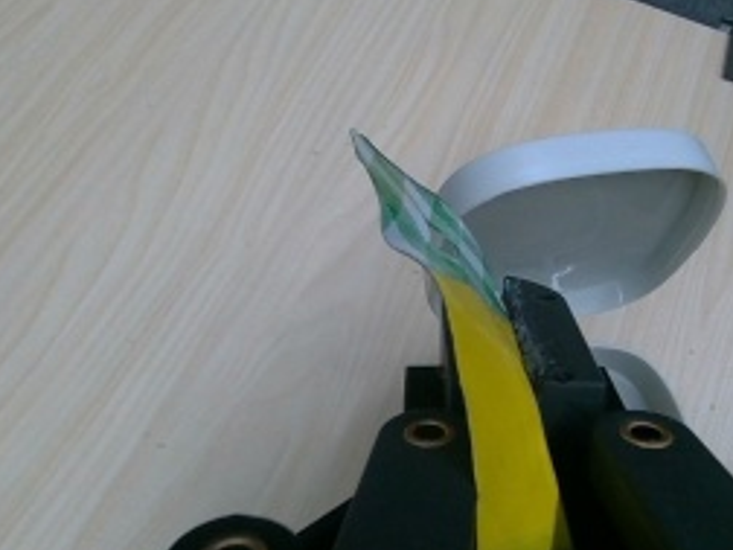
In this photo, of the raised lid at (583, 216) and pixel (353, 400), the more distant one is pixel (353, 400).
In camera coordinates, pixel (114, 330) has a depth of 0.315 m.
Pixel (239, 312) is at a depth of 0.316 m.
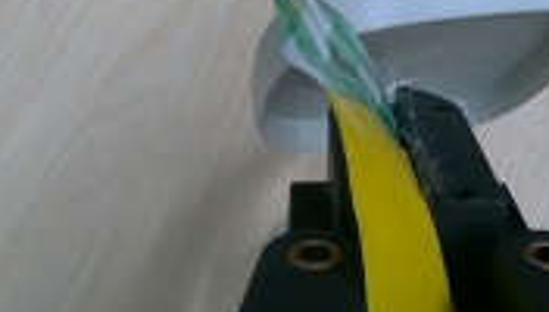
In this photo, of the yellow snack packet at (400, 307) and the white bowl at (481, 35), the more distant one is the white bowl.
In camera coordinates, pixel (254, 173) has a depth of 0.294 m.
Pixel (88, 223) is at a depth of 0.284 m.
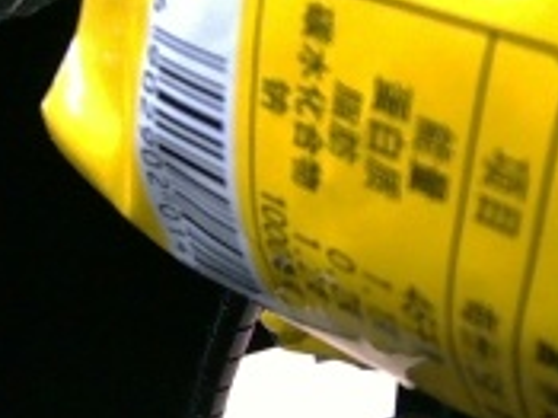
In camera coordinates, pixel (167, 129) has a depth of 0.076 m.
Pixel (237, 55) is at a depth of 0.067 m.
